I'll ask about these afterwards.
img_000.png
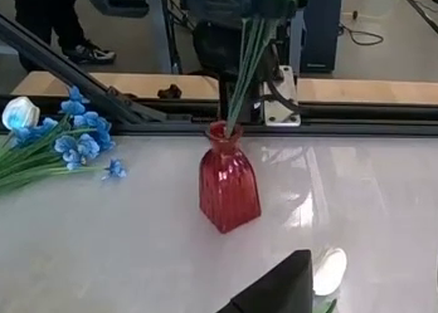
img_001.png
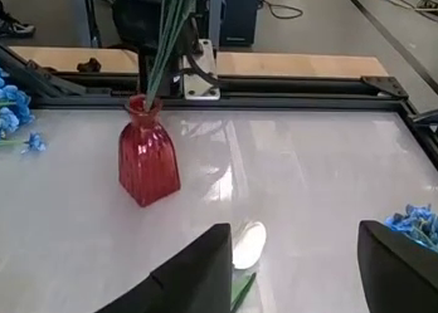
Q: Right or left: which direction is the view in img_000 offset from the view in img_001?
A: left
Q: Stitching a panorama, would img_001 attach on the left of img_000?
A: no
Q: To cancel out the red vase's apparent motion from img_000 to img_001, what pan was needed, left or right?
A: left
